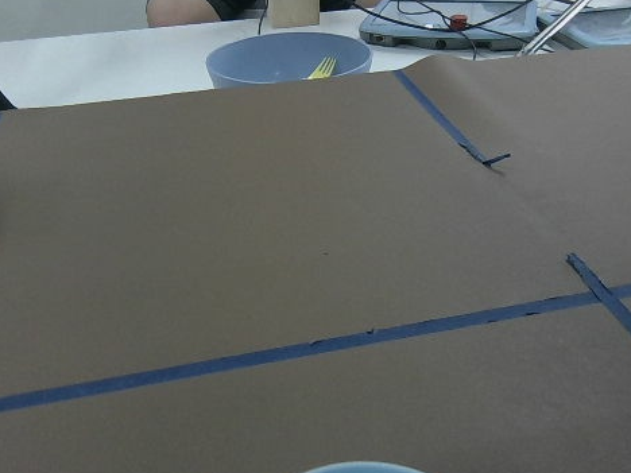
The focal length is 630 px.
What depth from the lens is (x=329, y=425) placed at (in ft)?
0.918

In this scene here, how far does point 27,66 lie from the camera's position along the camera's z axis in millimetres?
1069

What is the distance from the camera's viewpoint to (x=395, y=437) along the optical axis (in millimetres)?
272

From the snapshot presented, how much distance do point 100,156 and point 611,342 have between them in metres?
0.411

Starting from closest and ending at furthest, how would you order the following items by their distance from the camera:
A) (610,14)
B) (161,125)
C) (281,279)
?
(281,279) → (161,125) → (610,14)

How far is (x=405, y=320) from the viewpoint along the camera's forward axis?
1.103 feet

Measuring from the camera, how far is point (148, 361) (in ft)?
1.054

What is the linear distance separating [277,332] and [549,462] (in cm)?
14.9

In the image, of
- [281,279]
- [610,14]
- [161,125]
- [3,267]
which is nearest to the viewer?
[281,279]

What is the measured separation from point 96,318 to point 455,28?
2.806 ft

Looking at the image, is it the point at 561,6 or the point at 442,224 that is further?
the point at 561,6

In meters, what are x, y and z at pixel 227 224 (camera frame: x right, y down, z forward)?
(-0.060, -0.008, 0.429)

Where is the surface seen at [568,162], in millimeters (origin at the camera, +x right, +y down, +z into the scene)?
(195, -57, 478)

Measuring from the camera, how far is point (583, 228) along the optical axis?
1.319 ft

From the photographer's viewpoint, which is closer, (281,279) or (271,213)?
(281,279)

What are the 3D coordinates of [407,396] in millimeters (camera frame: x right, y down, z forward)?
(43, 76, 291)

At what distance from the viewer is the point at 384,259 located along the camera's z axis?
385 millimetres

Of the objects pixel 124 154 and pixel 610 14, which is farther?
pixel 610 14

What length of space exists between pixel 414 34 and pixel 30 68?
2.084 feet

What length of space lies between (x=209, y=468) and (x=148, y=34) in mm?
1073

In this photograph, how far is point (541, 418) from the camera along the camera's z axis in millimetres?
276

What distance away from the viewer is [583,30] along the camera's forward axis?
1011mm

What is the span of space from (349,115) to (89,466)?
1.290ft
